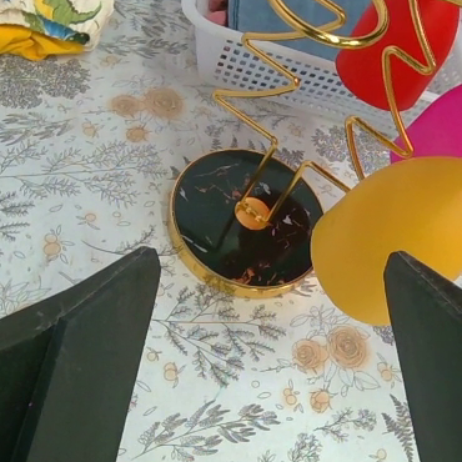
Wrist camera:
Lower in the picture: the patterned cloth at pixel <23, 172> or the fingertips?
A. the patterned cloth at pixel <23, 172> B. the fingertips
B. the fingertips

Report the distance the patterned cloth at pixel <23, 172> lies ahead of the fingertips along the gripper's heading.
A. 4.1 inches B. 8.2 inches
B. 8.2 inches

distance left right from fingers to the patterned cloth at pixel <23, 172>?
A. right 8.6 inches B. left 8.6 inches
B. left 8.6 inches

